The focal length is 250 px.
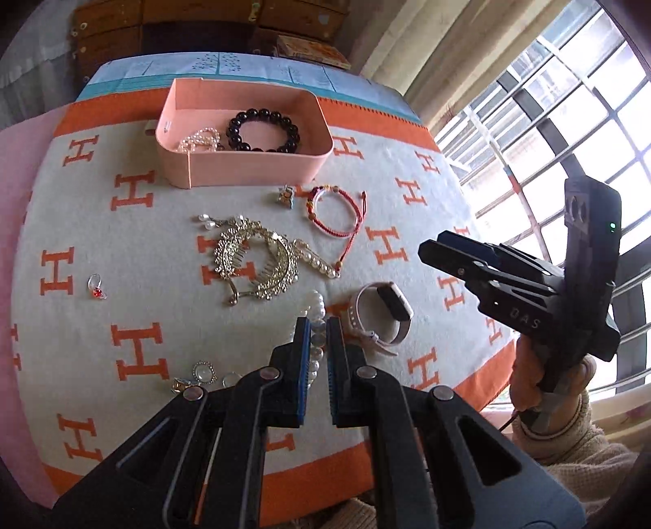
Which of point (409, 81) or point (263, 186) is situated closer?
point (263, 186)

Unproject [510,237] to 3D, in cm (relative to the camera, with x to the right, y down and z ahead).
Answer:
(52.9, -5.0, 54.2)

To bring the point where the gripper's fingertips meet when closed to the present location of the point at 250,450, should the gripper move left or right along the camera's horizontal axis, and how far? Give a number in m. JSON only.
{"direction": "left", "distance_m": 0.017}

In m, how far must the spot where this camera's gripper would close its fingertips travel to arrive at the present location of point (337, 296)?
0.103

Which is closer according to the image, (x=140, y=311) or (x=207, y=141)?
(x=140, y=311)

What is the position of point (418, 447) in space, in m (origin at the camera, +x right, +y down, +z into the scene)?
(0.025, 0.049, 0.046)

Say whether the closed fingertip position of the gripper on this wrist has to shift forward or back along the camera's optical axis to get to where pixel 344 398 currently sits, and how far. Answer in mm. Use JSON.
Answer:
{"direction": "back", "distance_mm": 57}

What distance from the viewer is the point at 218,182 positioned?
0.731 feet

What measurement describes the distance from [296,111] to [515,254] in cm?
30.9

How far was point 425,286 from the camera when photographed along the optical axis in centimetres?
28.1

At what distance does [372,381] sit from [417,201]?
314 millimetres

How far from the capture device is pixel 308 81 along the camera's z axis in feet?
1.208

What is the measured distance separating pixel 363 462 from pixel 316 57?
987 mm

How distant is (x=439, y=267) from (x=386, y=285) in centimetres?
7.2

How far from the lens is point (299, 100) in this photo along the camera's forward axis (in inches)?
11.14

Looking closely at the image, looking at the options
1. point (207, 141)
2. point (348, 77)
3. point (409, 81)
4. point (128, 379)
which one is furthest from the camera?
point (409, 81)

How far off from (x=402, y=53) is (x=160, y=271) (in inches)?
31.44

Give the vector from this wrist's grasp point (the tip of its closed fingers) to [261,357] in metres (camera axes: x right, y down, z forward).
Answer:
(-0.046, 0.048, 0.055)

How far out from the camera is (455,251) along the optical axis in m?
0.162

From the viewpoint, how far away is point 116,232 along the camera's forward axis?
0.170 m

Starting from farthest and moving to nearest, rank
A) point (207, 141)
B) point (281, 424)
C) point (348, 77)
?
point (348, 77)
point (207, 141)
point (281, 424)

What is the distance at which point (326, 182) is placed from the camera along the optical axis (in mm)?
282

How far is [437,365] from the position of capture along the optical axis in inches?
9.69

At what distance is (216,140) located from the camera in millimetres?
239

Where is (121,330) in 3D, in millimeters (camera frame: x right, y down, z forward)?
(-157, 60, 146)

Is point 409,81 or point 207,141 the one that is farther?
point 409,81

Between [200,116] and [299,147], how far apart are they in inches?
5.24
